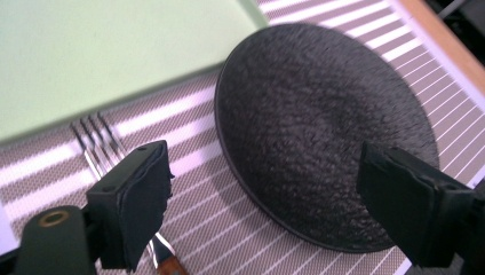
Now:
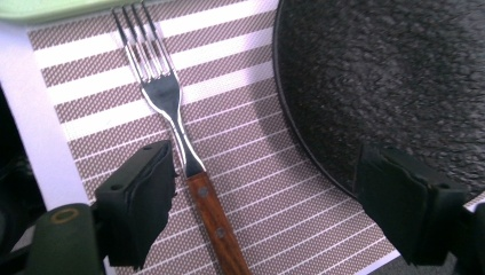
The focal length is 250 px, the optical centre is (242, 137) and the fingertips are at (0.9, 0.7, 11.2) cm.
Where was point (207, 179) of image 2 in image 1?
[178, 262]
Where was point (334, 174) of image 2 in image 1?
[297, 227]
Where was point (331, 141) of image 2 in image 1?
[286, 198]
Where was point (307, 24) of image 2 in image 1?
[242, 105]
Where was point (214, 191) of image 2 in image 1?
[187, 274]
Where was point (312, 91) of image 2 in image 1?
[259, 157]
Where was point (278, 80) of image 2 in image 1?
[227, 154]
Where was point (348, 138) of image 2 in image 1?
[301, 191]
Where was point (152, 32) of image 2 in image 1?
[109, 135]
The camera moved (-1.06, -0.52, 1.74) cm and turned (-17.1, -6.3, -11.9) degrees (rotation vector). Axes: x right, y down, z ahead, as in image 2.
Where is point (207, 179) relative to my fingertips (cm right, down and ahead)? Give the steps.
Same point in image 1: (178, 262)
Lens distortion: small, but the parallax is too slight for a reliable depth
Depth ~ 15.1 cm
Right of the camera = (x - centre x) * depth / focal length = (207 - 242) * 15.1 / 250 = -2.1 cm
Down from the camera = (y - centre y) * depth / focal length = (179 - 137) * 15.1 / 250 = 2.5 cm
Offset = (right, down, depth) - fingertips = (-2.1, 2.5, 15.1) - (0.9, 0.7, 11.2) = (-3.0, 1.8, 3.9) cm
If I closed now, would that point be between the fingertips? no
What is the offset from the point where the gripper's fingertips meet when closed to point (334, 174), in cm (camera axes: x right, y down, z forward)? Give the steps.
Same point in image 1: (297, 227)
Lens distortion: small
Corrected for the turn = (297, 227) rotated by (17.1, 6.3, 11.9) degrees = (310, 162)
Shift in x = 310 - 334 = -24 px
Pixels from centre = 310 - 242 = 68 px
Depth = (focal length * move right - pixels from centre * move ahead) / shift = (250 * (-1.06) - 68 * 1.74) / (-24) = (-265 - 118.32) / (-24) = -383.32 / (-24) = 16.0 cm
Right of the camera = (x - centre x) * depth / focal length = (334 - 242) * 16.0 / 250 = 5.9 cm
Down from the camera = (y - centre y) * depth / focal length = (174 - 137) * 16.0 / 250 = 2.4 cm
Offset = (right, down, depth) - fingertips = (5.9, 2.4, 16.0) - (0.9, 0.7, 11.2) = (5.0, 1.7, 4.8) cm
If I closed now, would that point be between the fingertips? no
